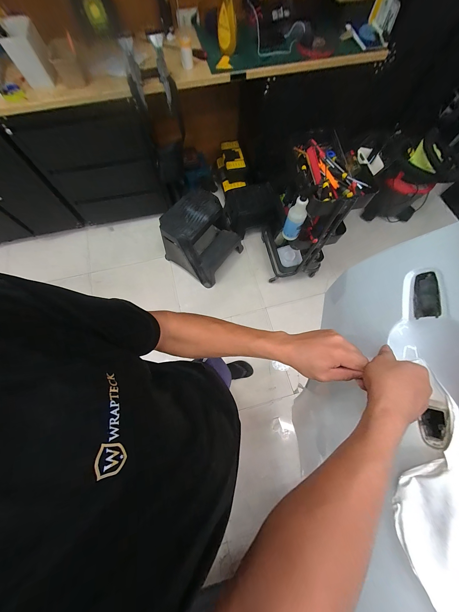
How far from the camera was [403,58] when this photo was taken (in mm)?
1204

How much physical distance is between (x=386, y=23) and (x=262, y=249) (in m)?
1.277

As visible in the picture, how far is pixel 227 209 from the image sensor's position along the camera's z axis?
1777 mm

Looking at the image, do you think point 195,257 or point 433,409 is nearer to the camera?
point 433,409

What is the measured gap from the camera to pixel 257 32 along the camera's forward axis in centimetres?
112.3

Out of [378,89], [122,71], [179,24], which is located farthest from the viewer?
[378,89]

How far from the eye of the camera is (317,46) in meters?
1.098

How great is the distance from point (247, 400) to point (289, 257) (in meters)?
0.999

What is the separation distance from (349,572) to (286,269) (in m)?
1.455

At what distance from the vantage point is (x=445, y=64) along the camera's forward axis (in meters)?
1.242

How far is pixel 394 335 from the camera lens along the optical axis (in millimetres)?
363

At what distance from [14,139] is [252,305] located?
5.536 feet

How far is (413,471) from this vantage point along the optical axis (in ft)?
0.933

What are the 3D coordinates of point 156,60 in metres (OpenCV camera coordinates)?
(-0.331, -1.115, 0.974)

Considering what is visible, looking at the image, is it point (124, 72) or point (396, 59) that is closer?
point (124, 72)

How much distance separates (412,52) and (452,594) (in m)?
2.113

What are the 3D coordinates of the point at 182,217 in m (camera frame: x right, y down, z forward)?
(-0.299, -0.566, 1.372)

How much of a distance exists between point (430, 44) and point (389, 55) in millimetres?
285

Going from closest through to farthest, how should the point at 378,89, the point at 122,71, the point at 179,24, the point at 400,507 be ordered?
the point at 400,507, the point at 122,71, the point at 179,24, the point at 378,89

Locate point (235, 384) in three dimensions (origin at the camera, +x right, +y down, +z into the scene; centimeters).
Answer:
(4.1, 51.1, 140.2)

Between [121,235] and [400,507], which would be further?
[121,235]

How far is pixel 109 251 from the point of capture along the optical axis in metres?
1.740

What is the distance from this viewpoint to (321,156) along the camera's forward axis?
1.036 m
